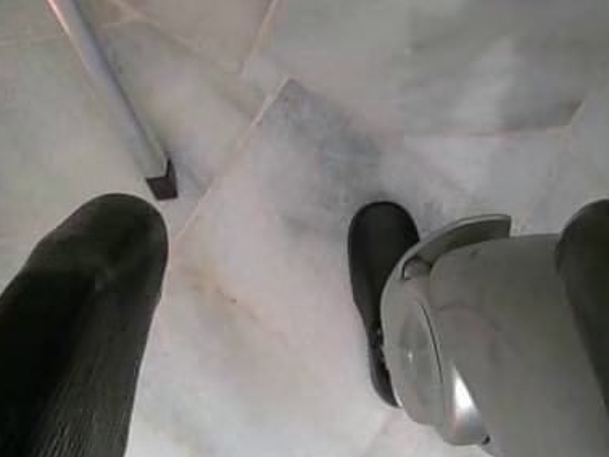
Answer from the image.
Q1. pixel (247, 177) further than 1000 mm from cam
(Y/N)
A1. N

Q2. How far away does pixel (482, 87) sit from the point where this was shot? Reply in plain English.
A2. That's 610 mm.

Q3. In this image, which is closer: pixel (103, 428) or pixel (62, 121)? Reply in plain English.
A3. I'd say pixel (103, 428).

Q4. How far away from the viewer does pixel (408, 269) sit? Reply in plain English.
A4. Looks like 348 mm.

